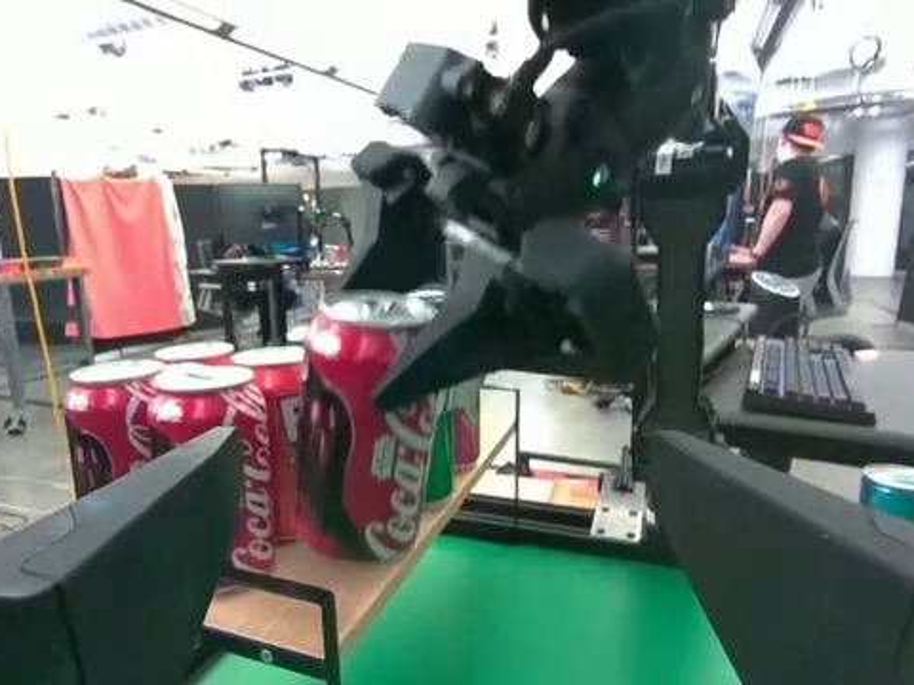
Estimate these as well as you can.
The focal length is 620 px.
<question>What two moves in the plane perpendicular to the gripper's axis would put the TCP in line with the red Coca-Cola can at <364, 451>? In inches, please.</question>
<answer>0.9 left and 3.2 down</answer>
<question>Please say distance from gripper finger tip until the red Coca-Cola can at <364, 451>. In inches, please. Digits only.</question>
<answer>6.6</answer>
